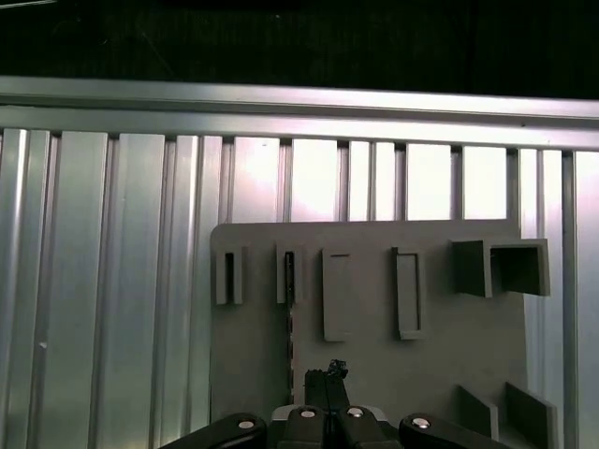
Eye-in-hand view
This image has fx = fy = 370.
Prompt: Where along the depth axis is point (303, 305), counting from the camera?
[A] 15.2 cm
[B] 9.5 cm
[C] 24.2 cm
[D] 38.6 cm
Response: [C] 24.2 cm

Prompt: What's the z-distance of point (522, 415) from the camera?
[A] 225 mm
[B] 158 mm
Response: [A] 225 mm

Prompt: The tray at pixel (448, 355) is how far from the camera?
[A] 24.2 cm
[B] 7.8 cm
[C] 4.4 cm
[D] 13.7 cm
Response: [A] 24.2 cm

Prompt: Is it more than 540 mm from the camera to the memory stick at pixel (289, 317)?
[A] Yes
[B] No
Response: [B] No

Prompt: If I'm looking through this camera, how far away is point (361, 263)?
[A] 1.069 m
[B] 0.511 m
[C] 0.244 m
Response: [C] 0.244 m

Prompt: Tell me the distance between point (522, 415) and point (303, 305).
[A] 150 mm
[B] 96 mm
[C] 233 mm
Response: [A] 150 mm

